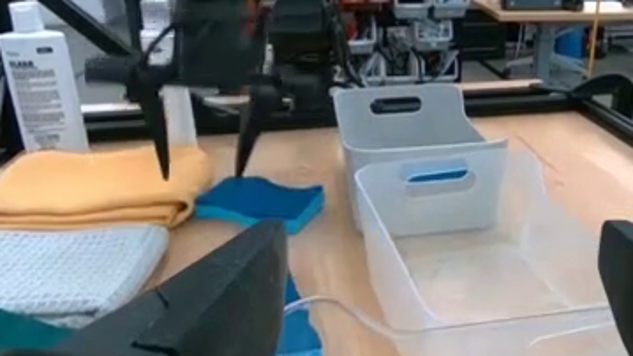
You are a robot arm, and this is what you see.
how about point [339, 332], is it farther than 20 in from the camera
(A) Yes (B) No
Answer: B
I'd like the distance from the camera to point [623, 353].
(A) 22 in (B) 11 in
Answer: B
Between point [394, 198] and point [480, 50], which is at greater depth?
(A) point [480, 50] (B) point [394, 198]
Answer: A
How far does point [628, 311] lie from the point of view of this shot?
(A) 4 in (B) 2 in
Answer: A
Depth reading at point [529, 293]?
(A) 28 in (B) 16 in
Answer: B
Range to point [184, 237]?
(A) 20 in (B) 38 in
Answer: A
